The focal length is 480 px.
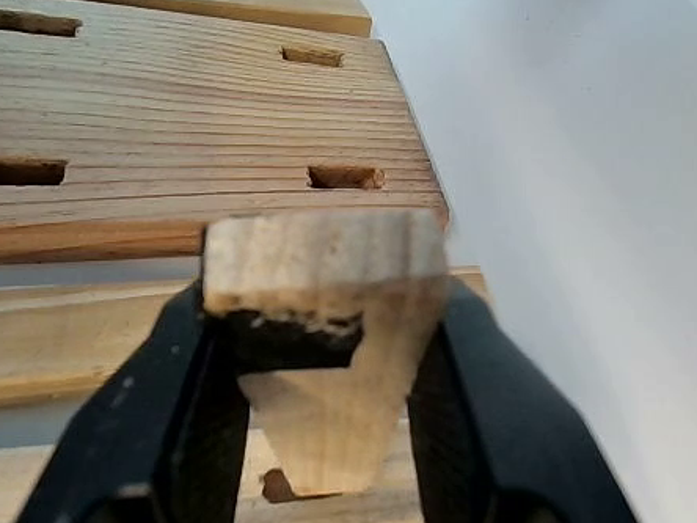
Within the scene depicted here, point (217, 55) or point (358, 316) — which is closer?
point (358, 316)

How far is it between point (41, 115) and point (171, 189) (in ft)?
0.20

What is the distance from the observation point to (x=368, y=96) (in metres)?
0.25

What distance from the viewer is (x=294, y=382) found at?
7.6 centimetres

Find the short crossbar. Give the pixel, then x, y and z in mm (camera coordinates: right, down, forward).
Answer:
(322, 314), at (-4, 7, 65)

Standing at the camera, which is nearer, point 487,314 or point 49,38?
point 487,314

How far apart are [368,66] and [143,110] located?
0.12 metres

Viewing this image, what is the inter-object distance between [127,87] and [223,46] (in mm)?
54

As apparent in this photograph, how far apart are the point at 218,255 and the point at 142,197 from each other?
132mm

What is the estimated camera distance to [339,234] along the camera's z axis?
66mm

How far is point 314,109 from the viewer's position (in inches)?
9.06

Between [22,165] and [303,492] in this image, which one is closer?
[303,492]

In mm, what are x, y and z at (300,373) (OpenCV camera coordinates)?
(-7, 17, 74)

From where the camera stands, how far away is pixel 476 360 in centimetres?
6.5

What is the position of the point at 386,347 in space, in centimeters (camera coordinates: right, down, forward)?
(0.6, 1.3, 7.2)

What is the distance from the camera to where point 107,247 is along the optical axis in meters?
0.18

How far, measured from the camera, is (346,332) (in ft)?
0.22

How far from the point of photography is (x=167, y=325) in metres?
0.07
